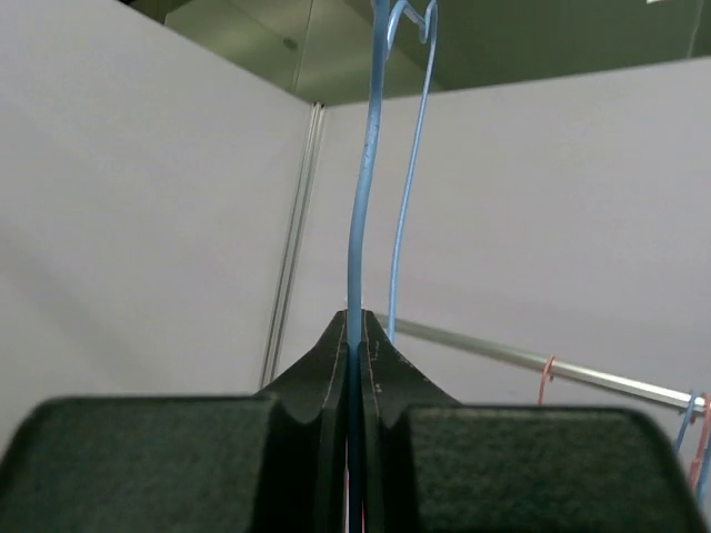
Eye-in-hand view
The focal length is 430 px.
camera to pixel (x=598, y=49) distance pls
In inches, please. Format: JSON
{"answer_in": 59}
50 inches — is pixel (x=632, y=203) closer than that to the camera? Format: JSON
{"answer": true}
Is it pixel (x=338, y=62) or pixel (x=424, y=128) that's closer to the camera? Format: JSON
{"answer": "pixel (x=424, y=128)"}
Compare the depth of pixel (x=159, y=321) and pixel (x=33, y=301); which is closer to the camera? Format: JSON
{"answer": "pixel (x=33, y=301)"}
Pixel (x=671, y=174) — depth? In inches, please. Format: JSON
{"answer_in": 22}
